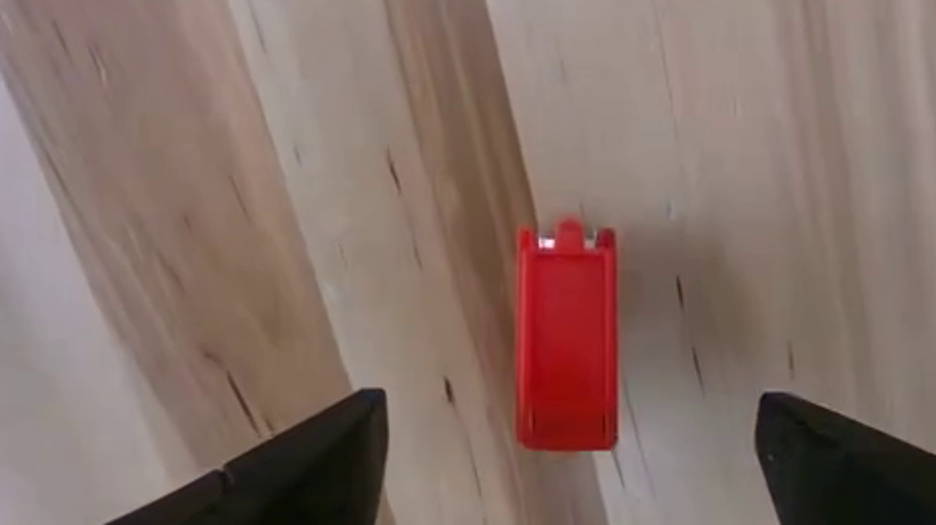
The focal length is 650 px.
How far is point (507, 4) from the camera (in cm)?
11.3
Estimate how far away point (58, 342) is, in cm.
12.9
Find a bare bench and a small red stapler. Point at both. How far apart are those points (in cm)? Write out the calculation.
Bare bench: pixel (835, 194), depth ≈ 12.1 cm
Small red stapler: pixel (567, 340), depth ≈ 10.8 cm
Gap across the image ≈ 5.8 cm
Depth gap = 12.1 − 10.8 = 1.3 cm
Distance = √(gap across the image² + depth gap²) = √(5.8² + 1.3²) = 5.9 cm
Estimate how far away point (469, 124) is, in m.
0.12
